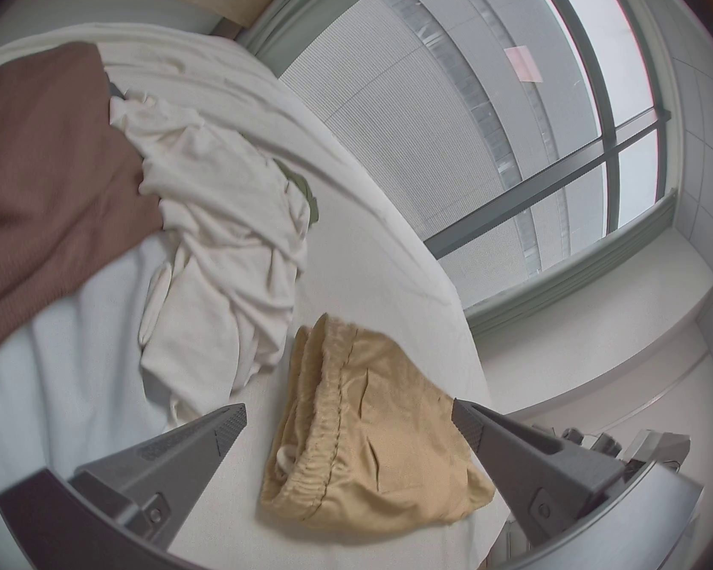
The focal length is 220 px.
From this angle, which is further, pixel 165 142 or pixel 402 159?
pixel 402 159

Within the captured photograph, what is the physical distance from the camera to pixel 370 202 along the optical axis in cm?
69.1

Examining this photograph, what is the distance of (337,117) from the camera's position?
0.98m

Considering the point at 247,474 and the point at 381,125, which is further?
the point at 381,125

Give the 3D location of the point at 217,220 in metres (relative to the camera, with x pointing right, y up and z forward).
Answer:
(-0.099, 0.048, 0.139)

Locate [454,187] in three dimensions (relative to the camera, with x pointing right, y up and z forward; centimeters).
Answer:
(60.8, 60.4, 124.3)

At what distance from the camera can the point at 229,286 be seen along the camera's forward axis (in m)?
0.13

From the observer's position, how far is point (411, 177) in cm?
123.5

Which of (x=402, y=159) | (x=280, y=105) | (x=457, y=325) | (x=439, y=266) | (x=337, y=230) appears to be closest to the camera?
(x=337, y=230)

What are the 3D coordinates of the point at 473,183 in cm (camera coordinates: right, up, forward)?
(72.4, 63.1, 121.5)

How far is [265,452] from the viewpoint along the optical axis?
128mm

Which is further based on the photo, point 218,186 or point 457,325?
point 457,325

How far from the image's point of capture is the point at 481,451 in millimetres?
65

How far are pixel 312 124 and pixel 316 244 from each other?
61.4 cm

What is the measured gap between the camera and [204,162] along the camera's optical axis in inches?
5.93

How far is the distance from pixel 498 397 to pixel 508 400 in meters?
0.10

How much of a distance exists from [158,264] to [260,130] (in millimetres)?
360

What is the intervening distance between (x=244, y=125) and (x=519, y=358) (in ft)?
7.44

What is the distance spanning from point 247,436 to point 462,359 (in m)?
0.79

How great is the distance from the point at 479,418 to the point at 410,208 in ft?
4.68

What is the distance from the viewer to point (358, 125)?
1025 millimetres

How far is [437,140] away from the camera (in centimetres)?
107.2

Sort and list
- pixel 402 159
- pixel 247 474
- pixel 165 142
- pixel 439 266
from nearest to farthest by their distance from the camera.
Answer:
pixel 247 474 < pixel 165 142 < pixel 402 159 < pixel 439 266
